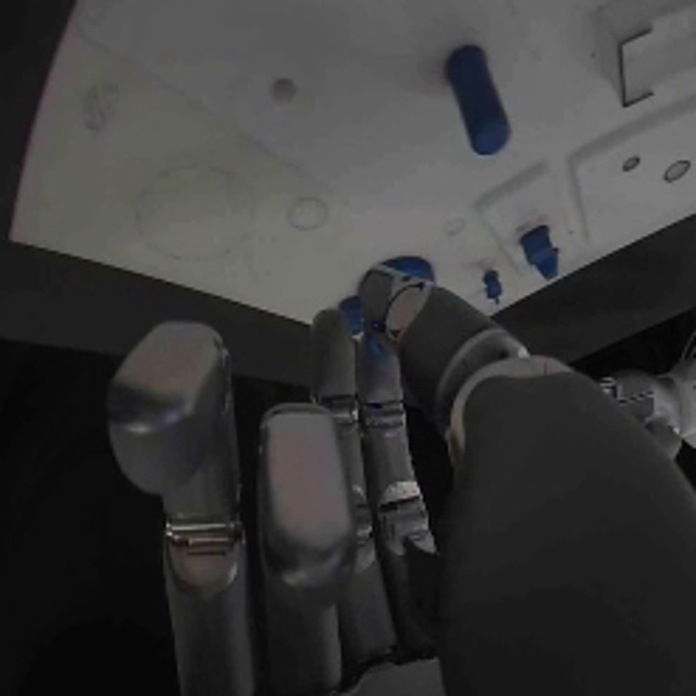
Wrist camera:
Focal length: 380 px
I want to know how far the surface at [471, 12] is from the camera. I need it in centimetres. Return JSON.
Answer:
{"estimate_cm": 12.2}
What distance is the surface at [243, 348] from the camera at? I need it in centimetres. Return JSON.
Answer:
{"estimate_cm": 33.3}
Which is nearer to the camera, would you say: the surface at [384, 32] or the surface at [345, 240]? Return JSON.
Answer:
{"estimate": "surface at [384, 32]"}
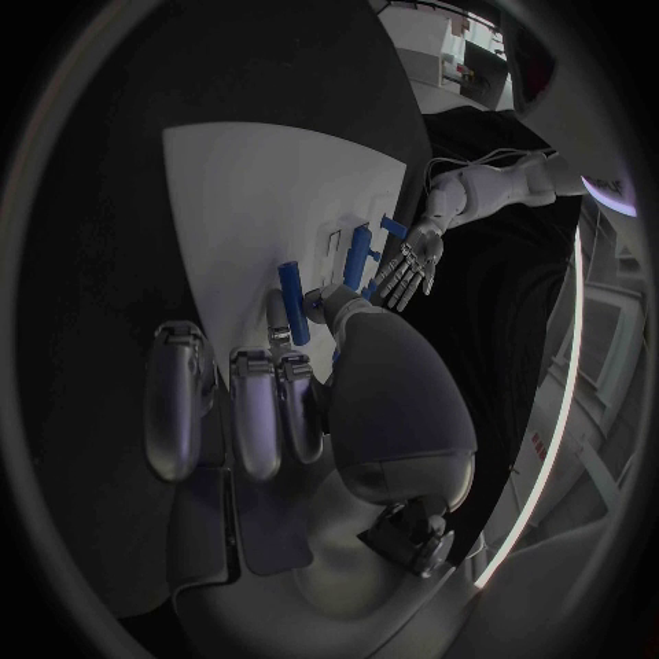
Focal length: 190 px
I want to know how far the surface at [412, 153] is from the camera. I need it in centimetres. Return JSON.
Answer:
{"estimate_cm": 31.3}
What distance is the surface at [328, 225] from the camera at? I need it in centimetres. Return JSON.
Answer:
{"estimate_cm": 17.6}
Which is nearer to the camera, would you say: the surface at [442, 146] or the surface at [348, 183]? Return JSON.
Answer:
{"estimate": "surface at [348, 183]"}
